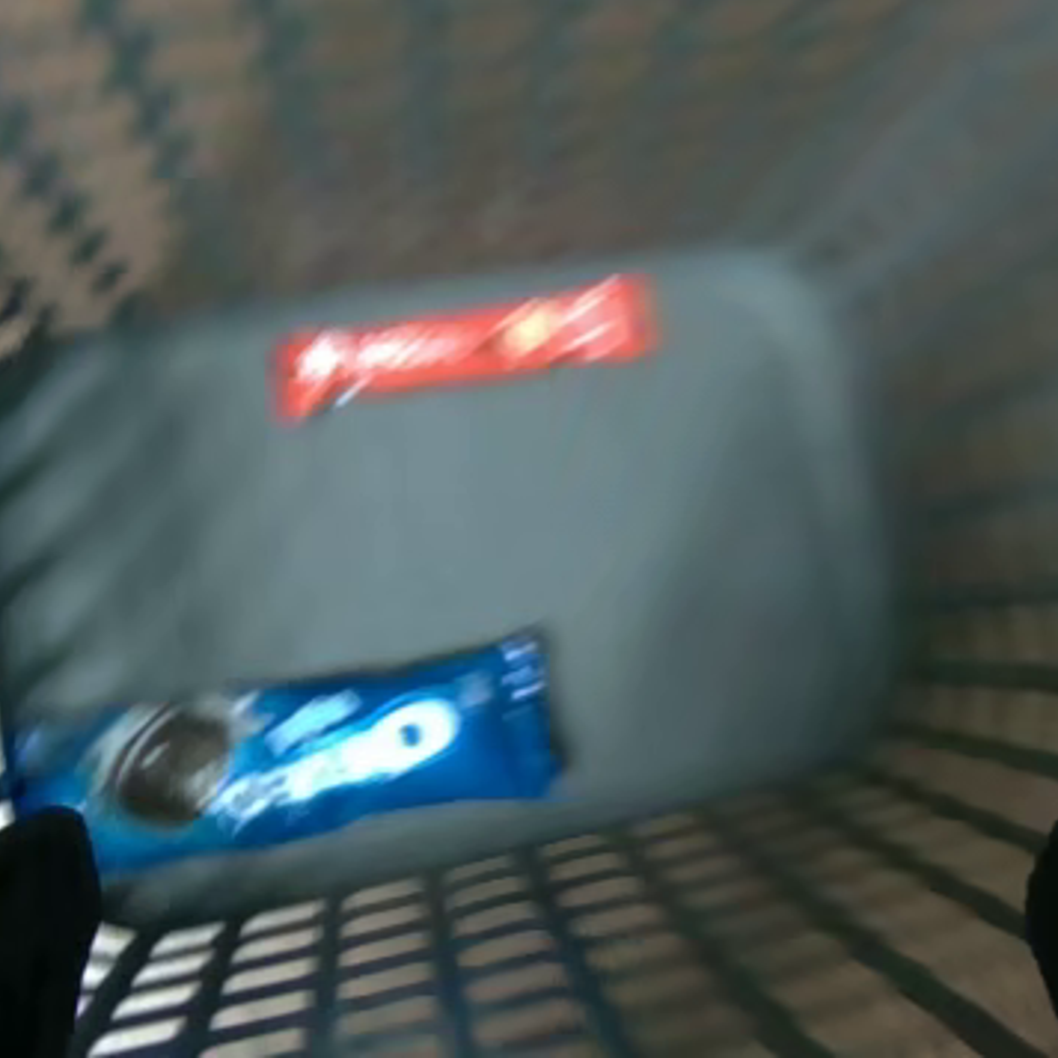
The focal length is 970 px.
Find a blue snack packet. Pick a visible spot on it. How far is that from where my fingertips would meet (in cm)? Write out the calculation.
Where the fingertips would meet: at (546, 866), depth ≈ 9.5 cm
Blue snack packet: at (230, 771), depth ≈ 36.3 cm
Forward = object depth − fingertip depth = 36.3 − 9.5 = 26.8 cm
Right of the fingertips ≈ -12.2 cm
Down from the fingertips ≈ 5.9 cm
Straight-line distance = √(forward² + right² + down²) = √(26.8² + (-12.2)² + 5.9²) = 30.0 cm
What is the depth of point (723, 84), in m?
0.300
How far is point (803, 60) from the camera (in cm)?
29.6
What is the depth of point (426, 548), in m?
0.392
